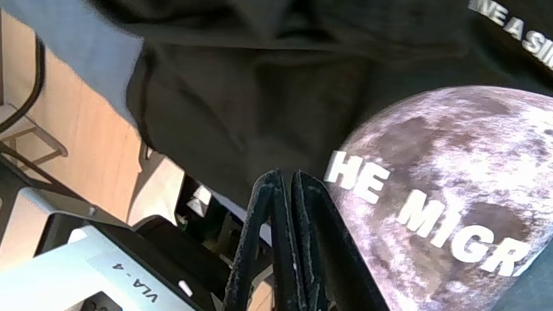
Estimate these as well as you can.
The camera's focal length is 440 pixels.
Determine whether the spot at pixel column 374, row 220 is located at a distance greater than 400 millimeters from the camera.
No
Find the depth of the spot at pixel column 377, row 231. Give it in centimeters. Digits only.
20.3
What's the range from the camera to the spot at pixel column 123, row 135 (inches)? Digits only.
51.3
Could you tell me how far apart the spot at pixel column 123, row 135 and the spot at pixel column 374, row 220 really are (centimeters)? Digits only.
121.8
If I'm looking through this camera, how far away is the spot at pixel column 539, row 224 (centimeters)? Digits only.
16.9
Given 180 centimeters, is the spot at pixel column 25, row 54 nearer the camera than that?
Yes
